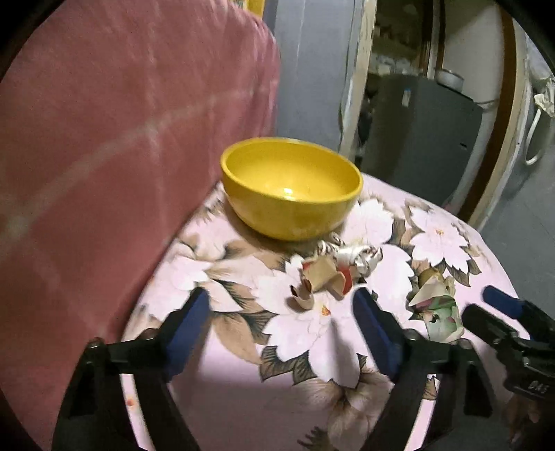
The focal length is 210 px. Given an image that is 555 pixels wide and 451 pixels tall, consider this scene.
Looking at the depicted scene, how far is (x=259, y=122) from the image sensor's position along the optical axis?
35.1cm

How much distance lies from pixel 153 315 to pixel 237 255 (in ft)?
0.274

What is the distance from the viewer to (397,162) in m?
0.907

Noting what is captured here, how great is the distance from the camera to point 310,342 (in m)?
0.129

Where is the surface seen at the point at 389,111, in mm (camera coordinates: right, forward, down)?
(626, 937, -688)

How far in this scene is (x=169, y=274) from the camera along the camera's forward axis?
0.146 m

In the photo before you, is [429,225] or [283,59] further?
[283,59]

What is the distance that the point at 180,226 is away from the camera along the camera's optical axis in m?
0.190

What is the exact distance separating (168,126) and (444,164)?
4.091ft

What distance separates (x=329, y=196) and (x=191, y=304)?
0.199 metres

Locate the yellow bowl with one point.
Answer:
[291, 194]

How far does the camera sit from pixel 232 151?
0.655 feet

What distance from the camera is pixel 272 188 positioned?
0.254 metres

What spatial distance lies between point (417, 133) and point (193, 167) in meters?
1.044

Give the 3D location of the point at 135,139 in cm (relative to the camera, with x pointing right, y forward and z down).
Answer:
(-8.5, 9.7, -5.6)

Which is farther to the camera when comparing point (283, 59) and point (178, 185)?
point (283, 59)

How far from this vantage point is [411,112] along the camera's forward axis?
734mm

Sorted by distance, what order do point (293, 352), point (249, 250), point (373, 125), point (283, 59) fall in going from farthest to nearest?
point (373, 125)
point (283, 59)
point (249, 250)
point (293, 352)
